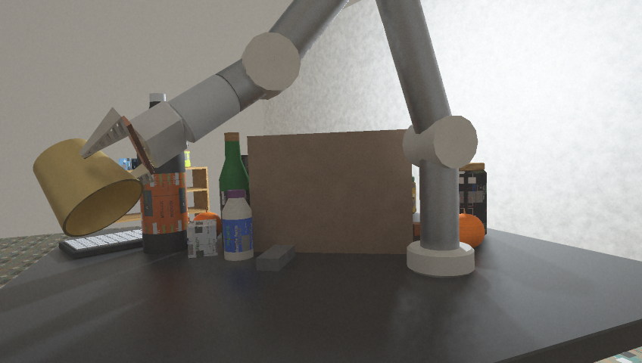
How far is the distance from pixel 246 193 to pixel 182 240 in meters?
0.157

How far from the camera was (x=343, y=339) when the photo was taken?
1.210 feet

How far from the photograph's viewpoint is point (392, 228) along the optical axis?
671mm

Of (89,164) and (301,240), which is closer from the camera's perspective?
(89,164)

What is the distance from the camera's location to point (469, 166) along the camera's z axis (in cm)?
75.7

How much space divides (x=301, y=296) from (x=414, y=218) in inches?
24.20

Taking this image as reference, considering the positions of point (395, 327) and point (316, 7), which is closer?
point (395, 327)

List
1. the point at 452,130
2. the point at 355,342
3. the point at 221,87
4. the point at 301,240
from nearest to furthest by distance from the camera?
1. the point at 355,342
2. the point at 221,87
3. the point at 452,130
4. the point at 301,240

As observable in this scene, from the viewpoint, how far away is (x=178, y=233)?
742 mm

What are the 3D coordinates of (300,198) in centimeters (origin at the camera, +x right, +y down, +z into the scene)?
(-3.7, 3.1, 69.9)

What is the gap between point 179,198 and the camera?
74.5cm

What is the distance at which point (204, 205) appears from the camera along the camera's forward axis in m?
2.794

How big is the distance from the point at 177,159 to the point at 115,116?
0.377 m

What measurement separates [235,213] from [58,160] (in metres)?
0.306

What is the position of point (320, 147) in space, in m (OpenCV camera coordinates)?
(-0.001, -0.061, 0.685)

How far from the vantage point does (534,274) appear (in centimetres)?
54.1

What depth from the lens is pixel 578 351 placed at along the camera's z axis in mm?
356

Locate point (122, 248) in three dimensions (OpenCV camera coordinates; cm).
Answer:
(-40.4, 13.6, 76.9)

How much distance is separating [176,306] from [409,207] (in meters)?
0.402

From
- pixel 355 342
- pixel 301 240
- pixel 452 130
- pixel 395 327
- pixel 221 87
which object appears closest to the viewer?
pixel 355 342

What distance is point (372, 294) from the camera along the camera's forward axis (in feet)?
1.589

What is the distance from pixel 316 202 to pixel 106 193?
1.139ft

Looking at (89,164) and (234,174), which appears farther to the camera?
(234,174)
